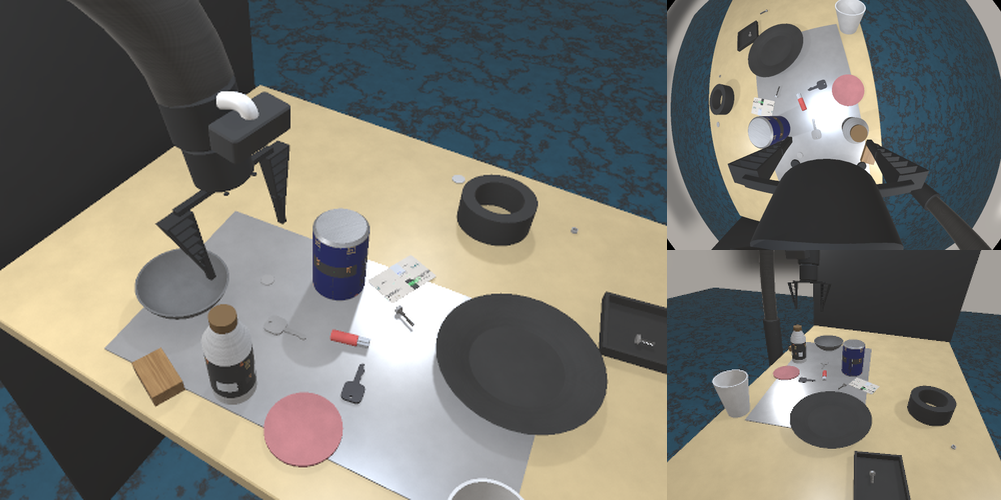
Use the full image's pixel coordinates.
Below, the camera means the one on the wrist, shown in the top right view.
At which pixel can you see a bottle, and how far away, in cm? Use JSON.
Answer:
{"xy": [855, 131], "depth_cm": 21.2}

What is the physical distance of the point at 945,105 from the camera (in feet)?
3.506

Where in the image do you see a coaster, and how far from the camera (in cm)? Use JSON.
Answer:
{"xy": [848, 90], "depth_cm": 33.4}

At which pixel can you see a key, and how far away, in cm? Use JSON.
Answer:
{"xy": [816, 131], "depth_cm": 34.7}

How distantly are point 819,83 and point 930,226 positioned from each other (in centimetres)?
270.0

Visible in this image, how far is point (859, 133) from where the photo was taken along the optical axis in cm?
21.2

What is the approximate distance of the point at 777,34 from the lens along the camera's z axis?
1.061 feet

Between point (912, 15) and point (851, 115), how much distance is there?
6.100 ft

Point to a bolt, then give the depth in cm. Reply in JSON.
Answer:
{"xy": [778, 89], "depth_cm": 33.8}

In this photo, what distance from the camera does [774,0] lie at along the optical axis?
0.317 meters

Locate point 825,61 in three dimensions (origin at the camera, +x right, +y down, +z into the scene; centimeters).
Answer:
(-2.7, -18.6, 33.4)

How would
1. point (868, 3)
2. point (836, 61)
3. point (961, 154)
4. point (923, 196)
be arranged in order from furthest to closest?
point (961, 154) > point (868, 3) > point (923, 196) > point (836, 61)

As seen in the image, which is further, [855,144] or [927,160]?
[927,160]

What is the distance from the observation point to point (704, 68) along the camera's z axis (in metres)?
1.144

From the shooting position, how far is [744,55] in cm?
34.3

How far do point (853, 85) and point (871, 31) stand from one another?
120.0 centimetres

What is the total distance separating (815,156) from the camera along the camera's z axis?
35.6 centimetres

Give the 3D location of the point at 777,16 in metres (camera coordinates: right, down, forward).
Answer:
(-0.219, -0.422, 0.326)

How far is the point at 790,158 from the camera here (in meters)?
0.360

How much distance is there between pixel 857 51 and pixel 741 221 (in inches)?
35.67

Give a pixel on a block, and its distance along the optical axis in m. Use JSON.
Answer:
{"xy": [867, 156], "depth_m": 0.330}

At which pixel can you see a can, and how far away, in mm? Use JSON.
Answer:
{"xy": [768, 130], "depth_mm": 243}

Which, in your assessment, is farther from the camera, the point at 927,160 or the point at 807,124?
the point at 927,160
